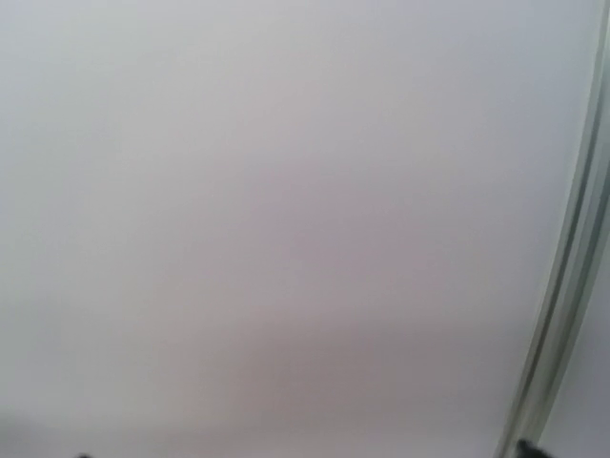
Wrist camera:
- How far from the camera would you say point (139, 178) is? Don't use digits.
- thirty-six centimetres
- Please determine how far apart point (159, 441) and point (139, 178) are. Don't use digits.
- twenty-seven centimetres
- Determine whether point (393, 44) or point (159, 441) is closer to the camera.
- point (393, 44)
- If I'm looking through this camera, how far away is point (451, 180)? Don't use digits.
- thirty-eight centimetres
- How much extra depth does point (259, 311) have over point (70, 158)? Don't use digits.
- six centimetres
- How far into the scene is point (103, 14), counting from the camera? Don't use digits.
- thirty-two centimetres
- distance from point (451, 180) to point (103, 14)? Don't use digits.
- thirty centimetres
